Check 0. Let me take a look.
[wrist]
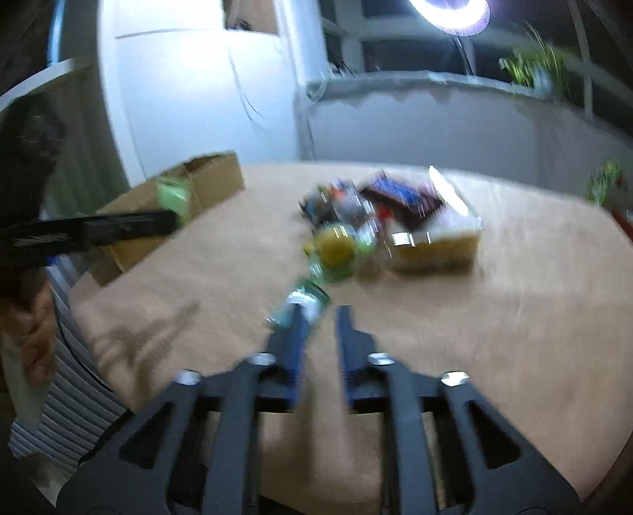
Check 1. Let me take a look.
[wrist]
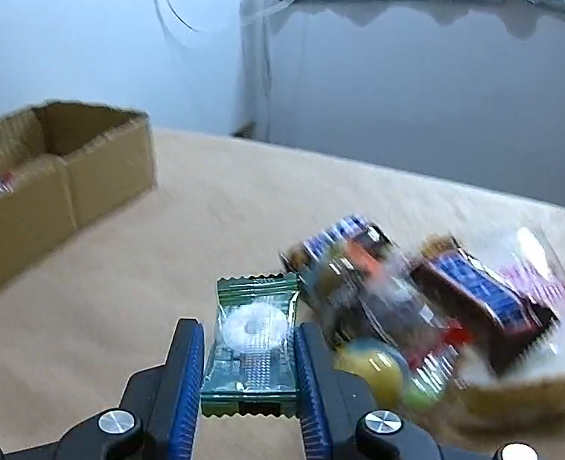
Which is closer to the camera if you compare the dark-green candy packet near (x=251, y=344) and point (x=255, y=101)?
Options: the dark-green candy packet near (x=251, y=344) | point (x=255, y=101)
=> the dark-green candy packet near (x=251, y=344)
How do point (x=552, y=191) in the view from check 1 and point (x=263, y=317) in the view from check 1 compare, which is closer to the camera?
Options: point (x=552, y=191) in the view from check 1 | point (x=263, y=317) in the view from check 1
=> point (x=263, y=317) in the view from check 1
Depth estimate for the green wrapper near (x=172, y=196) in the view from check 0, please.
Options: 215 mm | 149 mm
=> 149 mm
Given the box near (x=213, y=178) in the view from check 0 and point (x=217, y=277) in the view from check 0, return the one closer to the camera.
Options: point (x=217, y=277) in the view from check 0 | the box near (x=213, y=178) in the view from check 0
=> point (x=217, y=277) in the view from check 0
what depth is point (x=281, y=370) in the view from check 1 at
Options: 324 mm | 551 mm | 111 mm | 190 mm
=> 111 mm
